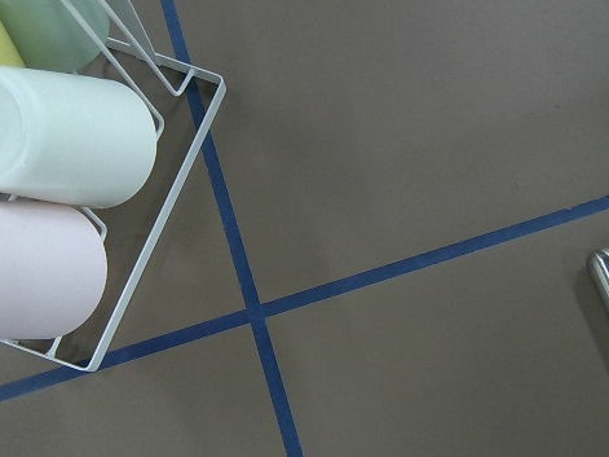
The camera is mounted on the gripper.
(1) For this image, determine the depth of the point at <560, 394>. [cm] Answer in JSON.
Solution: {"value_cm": 38.4}
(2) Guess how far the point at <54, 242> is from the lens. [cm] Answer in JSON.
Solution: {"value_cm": 30.3}
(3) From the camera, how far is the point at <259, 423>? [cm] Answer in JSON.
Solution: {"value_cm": 38.8}
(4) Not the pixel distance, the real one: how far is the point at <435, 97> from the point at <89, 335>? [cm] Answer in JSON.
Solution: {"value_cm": 29.7}
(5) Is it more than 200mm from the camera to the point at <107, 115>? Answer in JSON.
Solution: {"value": true}
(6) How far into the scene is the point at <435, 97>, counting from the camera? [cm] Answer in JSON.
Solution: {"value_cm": 44.8}
